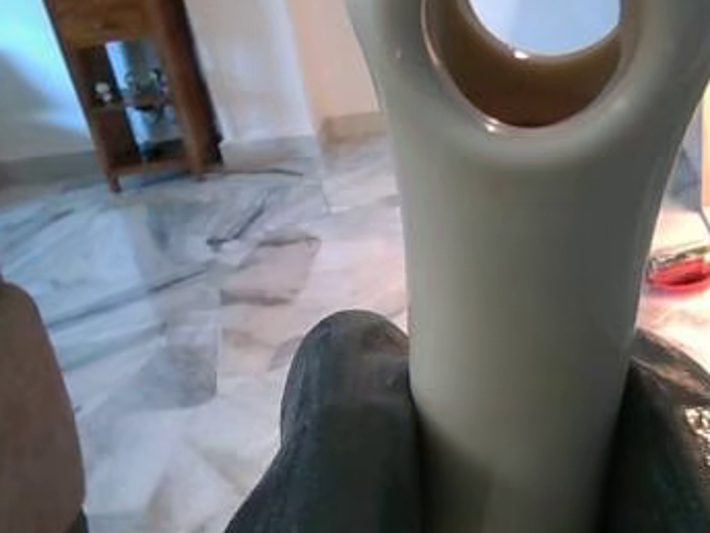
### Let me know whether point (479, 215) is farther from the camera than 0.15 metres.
Nope

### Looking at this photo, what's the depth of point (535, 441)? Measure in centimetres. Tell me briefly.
Looking through the camera, point (535, 441) is about 7.3 centimetres away.

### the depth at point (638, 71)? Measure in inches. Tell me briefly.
Looking through the camera, point (638, 71) is about 2.3 inches away.

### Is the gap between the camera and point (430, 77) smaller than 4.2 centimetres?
Nope

